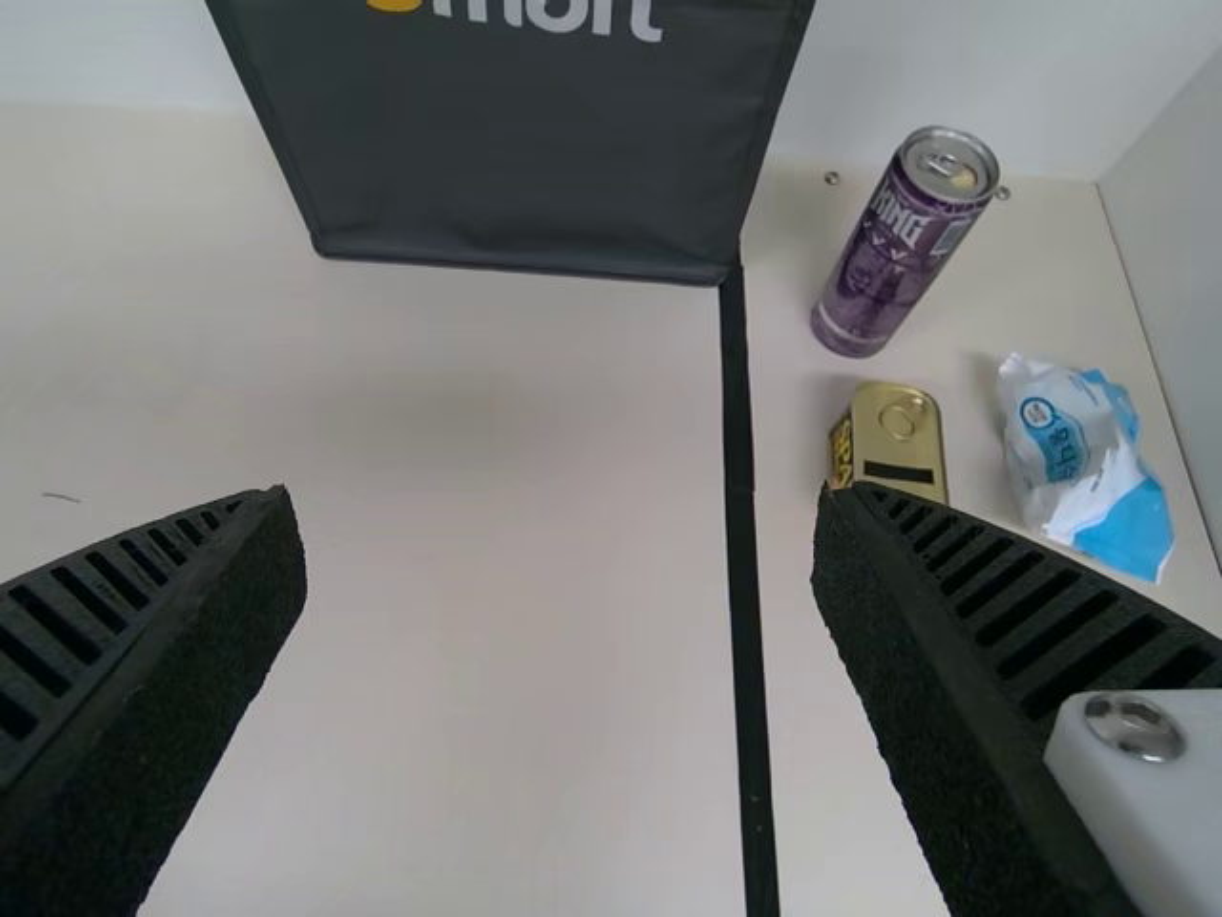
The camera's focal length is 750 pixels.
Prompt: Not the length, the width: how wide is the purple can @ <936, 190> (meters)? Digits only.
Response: 0.054

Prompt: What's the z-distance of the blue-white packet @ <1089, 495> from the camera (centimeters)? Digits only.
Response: 43.2

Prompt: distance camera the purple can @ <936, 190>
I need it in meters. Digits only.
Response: 0.393

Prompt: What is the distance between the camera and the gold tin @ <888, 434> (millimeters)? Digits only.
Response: 448

